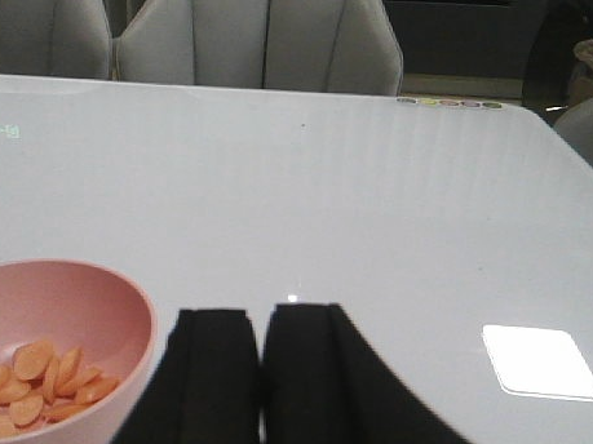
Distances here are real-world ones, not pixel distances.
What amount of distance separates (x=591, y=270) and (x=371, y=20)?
634mm

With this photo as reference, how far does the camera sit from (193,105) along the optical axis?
2.575 ft

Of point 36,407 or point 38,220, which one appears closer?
point 36,407

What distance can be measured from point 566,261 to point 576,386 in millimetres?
150

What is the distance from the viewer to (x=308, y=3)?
3.541 feet

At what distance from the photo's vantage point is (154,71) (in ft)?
3.440

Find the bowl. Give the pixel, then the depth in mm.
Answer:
(4, 372), 345 mm

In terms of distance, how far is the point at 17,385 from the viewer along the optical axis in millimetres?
340

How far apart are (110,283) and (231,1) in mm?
844

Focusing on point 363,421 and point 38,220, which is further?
point 38,220

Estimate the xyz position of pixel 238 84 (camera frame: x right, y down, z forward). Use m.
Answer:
(-0.104, -0.248, 1.128)

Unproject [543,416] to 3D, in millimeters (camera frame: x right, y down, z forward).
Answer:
(135, 106, 373)

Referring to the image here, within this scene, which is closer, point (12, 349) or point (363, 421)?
point (363, 421)

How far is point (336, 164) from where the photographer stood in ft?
2.151

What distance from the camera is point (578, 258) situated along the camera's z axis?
0.526 metres

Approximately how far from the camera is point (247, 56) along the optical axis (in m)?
1.120

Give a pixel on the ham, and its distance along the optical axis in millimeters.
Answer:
[32,359], 352 millimeters

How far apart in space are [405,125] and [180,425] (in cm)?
71.3

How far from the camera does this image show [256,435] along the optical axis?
0.278 feet
